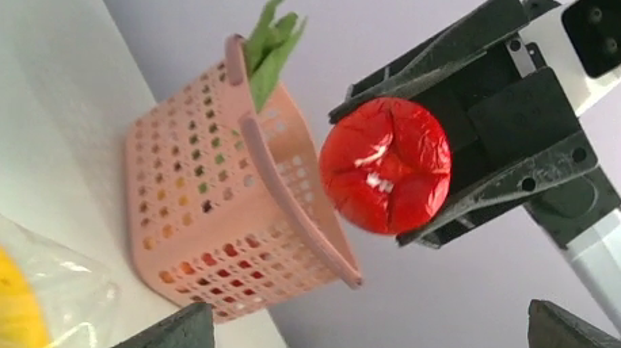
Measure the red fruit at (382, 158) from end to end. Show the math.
True span ~ 5.5 cm
Endpoints: (352, 113), (425, 222)
Span in the image = sqrt((425 - 352)**2 + (222 - 113)**2) = 131 px
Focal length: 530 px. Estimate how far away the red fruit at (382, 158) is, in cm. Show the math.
Distance from the camera = focal length * true span / span in the image = 530 * 5.5 / 131 = 22.3 cm
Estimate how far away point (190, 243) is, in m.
0.476
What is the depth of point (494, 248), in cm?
78.7
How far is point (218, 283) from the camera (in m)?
0.510
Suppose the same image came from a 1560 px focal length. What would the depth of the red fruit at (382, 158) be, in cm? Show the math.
Distance from the camera = focal length * true span / span in the image = 1560 * 5.5 / 131 = 65.5 cm
